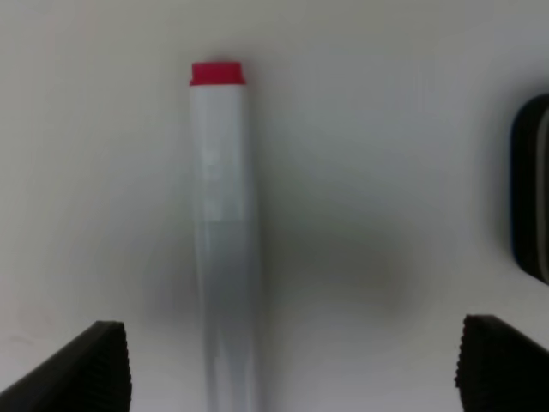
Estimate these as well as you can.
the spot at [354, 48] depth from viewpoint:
13.1 cm
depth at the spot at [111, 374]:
11.1 cm
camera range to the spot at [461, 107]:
13.5 cm
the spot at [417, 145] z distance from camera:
13.6 cm
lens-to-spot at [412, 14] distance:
13.0 cm
